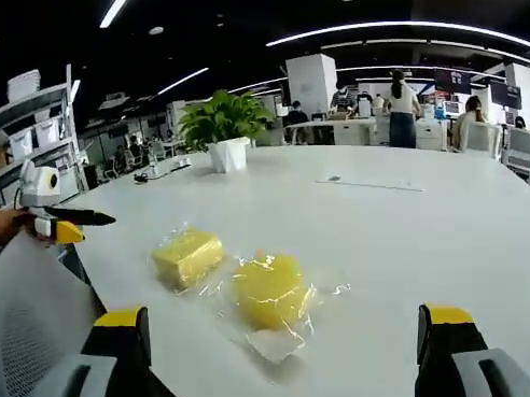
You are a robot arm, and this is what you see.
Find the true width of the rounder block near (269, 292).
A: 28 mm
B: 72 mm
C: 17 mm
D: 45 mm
B
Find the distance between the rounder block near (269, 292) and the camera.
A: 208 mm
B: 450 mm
A
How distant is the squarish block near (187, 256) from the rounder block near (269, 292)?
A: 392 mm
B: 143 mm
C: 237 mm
B
